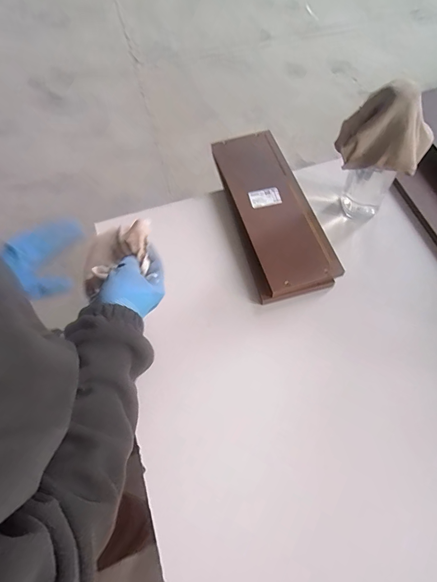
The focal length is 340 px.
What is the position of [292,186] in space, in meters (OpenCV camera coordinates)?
(0.158, -0.218, 0.708)

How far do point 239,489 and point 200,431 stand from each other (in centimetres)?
13.3

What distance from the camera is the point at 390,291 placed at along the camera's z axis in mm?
615

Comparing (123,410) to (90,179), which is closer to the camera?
(123,410)

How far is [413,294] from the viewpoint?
1.981 feet

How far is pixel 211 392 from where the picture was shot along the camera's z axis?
700mm

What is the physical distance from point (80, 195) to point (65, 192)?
99 mm

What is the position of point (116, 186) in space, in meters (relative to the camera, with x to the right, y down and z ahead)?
(-0.612, -0.635, 2.185)

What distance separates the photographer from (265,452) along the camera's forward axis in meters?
0.653

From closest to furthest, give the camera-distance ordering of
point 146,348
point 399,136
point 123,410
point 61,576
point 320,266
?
1. point 61,576
2. point 123,410
3. point 146,348
4. point 399,136
5. point 320,266

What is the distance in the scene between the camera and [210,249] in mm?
712

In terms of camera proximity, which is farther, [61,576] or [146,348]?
[146,348]

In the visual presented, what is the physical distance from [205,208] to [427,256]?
46.9 centimetres

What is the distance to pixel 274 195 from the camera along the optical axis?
2.259 feet

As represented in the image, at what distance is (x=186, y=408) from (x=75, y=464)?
41.2 centimetres

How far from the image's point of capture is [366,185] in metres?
0.670

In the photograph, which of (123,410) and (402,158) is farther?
(402,158)

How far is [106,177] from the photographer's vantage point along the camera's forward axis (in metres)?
2.184

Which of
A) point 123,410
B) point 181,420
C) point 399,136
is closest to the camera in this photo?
point 123,410

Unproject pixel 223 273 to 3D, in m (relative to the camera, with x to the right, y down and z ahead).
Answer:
(0.013, -0.033, 0.676)

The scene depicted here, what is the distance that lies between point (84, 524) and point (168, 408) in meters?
0.424

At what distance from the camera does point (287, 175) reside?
722 millimetres

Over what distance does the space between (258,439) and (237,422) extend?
0.054 meters
